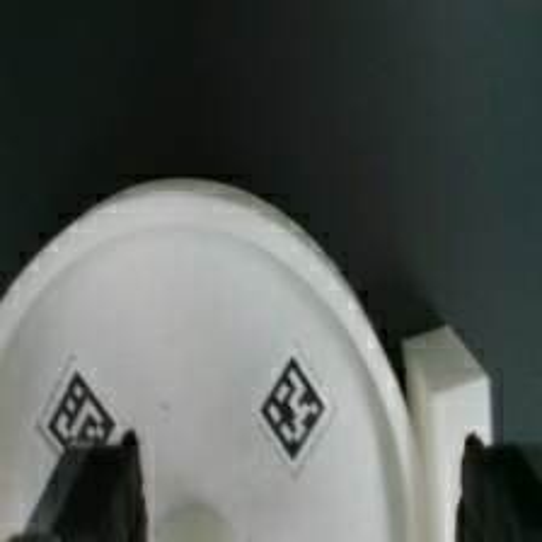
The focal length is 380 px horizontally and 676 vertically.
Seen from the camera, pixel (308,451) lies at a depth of 16.5 cm.
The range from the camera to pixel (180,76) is 14.7 cm.
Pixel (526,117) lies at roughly 15.6 cm from the camera.
